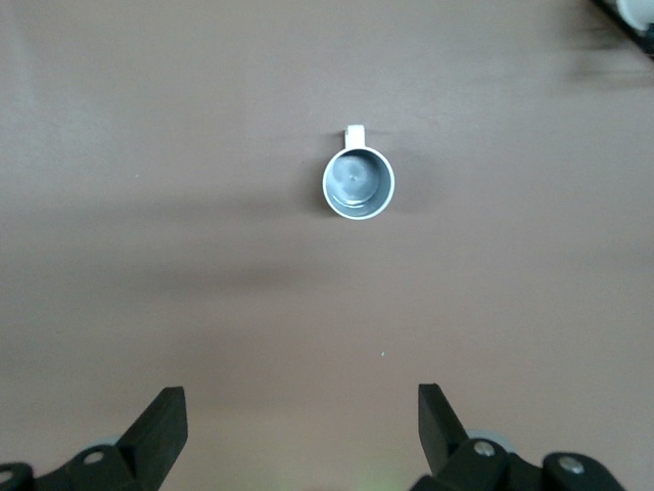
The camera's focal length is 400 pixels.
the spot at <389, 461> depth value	0.65 meters
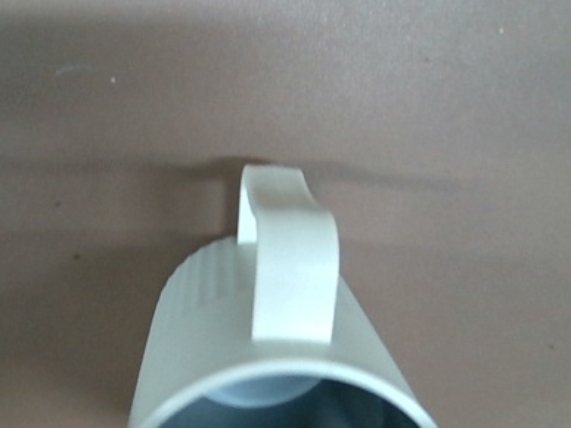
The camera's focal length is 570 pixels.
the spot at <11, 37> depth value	0.18 meters
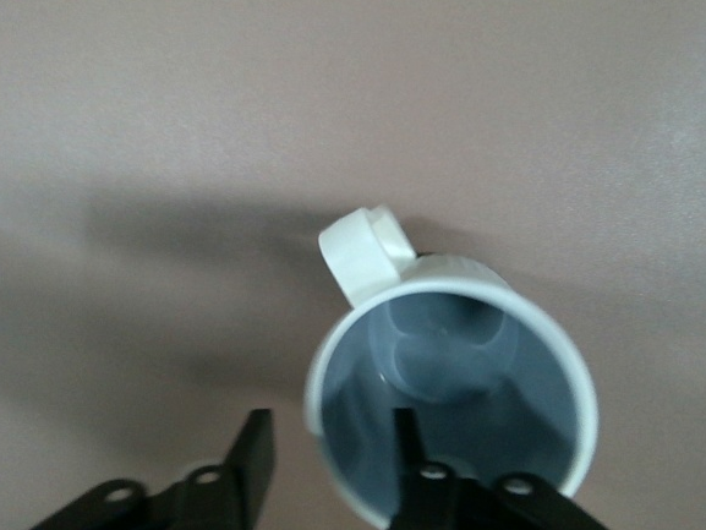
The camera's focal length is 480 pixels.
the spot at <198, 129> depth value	0.25 meters
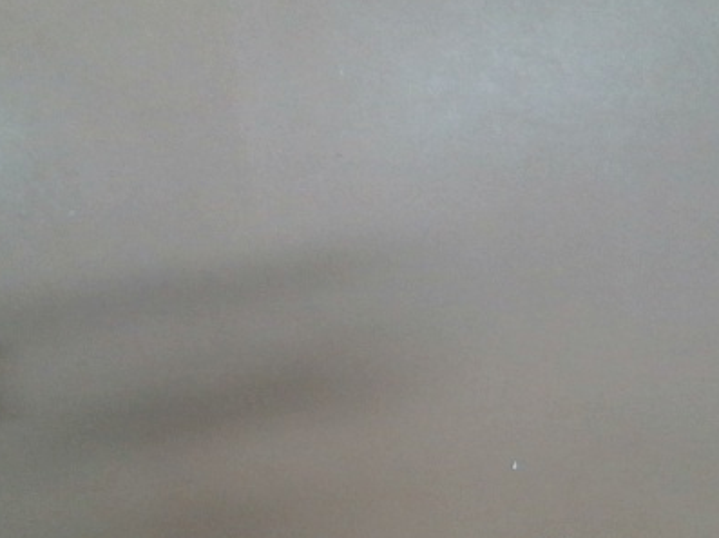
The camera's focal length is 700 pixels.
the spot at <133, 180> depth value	0.59 meters
